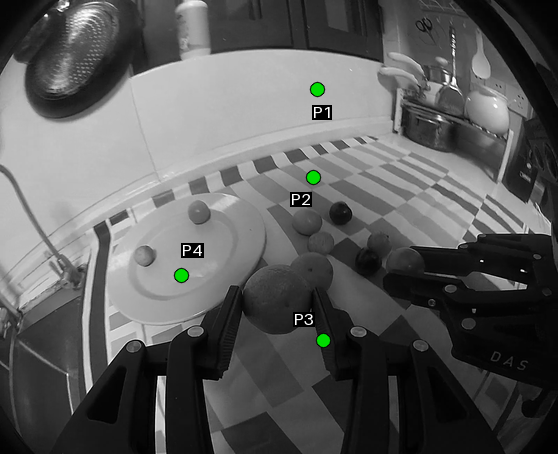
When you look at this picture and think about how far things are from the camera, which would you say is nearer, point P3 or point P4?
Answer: It looks like point P3 is nearer.
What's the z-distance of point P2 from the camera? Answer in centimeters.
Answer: The depth is 36.6 centimetres.
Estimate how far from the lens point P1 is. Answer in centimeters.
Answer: 39.9 centimetres.
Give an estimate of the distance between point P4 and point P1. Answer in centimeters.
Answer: About 46.2 centimetres, straight-line.
